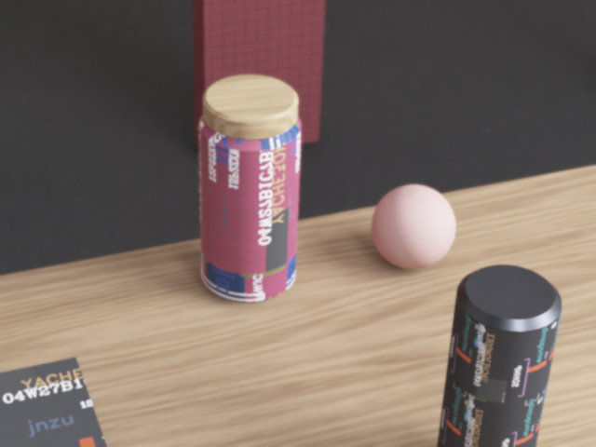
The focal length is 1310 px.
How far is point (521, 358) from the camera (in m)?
0.65
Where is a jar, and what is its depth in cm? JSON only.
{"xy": [249, 187], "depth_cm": 79.9}
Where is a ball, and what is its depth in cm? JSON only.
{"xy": [413, 226], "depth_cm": 85.7}
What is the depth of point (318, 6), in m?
2.53
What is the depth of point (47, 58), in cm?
297.0
